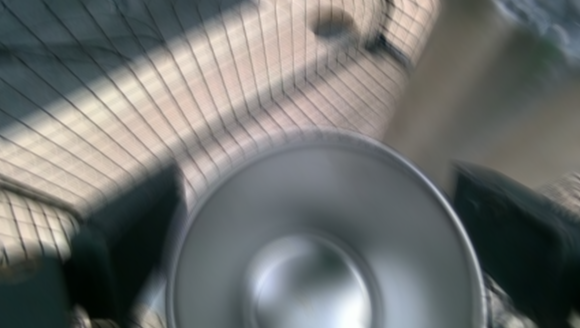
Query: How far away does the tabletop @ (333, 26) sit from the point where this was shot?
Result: 323 millimetres
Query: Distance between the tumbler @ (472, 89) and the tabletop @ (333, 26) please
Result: 260 millimetres
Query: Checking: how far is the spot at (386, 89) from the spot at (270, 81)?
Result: 111 millimetres
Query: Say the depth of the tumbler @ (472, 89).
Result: 96 millimetres
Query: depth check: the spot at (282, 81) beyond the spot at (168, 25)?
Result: no
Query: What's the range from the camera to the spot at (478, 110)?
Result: 99 millimetres
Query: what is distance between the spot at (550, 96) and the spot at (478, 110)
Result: 21 millimetres
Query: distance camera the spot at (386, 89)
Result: 281 millimetres
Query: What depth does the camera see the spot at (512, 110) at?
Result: 90 millimetres
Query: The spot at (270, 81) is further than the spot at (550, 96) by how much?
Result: 209 millimetres
